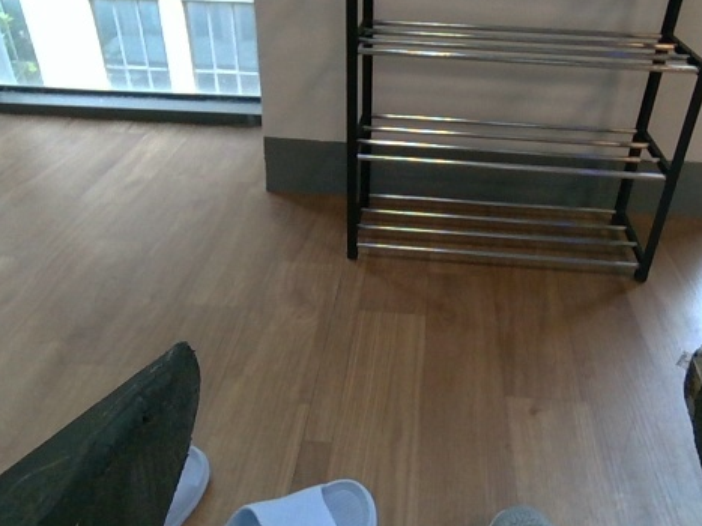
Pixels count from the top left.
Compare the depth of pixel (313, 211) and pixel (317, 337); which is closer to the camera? pixel (317, 337)
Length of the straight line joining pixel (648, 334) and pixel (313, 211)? 23.7in
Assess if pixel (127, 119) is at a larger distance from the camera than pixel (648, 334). yep
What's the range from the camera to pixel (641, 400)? 29.0in
